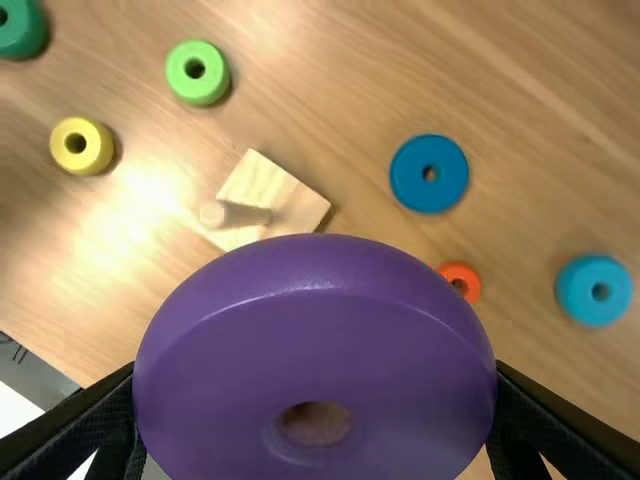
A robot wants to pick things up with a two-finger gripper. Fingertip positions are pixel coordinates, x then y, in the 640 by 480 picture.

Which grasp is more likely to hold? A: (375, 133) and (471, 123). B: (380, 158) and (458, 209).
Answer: B

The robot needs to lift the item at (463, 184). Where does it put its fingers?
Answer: [[407, 128], [442, 222]]

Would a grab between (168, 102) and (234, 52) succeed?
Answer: Yes

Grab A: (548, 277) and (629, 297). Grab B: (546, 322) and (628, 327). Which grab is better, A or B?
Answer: A

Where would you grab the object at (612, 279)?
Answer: [[575, 332], [600, 242]]

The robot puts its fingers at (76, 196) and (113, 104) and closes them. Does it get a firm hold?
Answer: Yes

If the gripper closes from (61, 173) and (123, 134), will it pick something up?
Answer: Yes

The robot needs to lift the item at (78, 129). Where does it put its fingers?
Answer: [[76, 186], [99, 109]]

